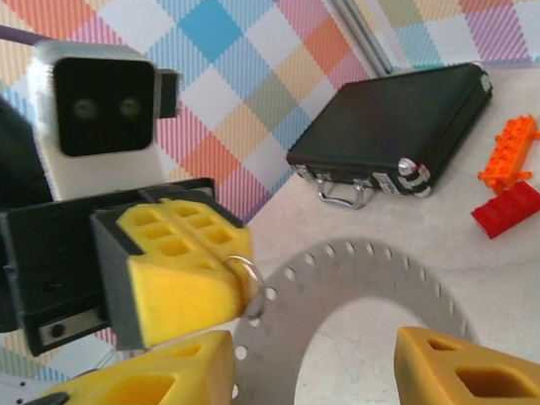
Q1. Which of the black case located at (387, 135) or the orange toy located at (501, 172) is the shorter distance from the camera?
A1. the orange toy

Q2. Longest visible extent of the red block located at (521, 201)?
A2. approx. 6.3 centimetres

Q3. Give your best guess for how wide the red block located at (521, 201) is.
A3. approx. 3.3 centimetres

